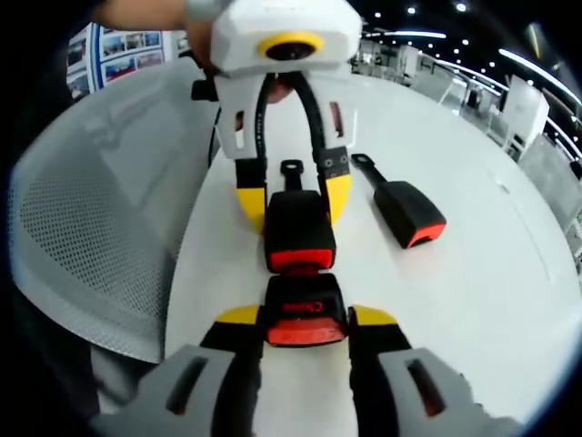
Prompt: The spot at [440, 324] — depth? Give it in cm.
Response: Estimated at 11.1 centimetres.

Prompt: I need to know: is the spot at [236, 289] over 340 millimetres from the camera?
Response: No.

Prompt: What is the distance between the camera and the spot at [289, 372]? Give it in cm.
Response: The depth is 9.9 centimetres.

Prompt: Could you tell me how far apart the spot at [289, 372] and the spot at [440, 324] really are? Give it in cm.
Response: They're about 12.6 centimetres apart.

